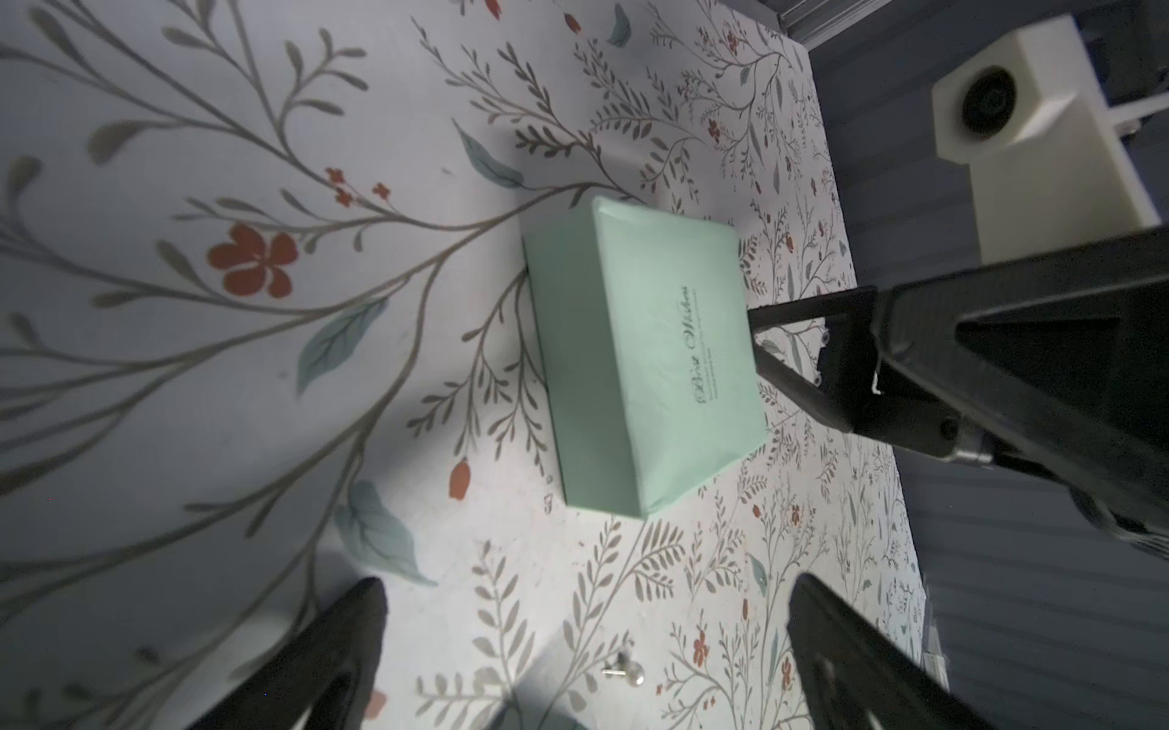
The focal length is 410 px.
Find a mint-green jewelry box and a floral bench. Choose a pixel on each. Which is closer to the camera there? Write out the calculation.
Mint-green jewelry box: at (645, 367), depth ≈ 12.4 cm
Floral bench: at (190, 379), depth ≈ 8.0 cm
Depths: 8.0 < 12.4
Closer to the camera: floral bench
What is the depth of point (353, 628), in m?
0.082
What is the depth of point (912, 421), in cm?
16.5
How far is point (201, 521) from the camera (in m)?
0.079
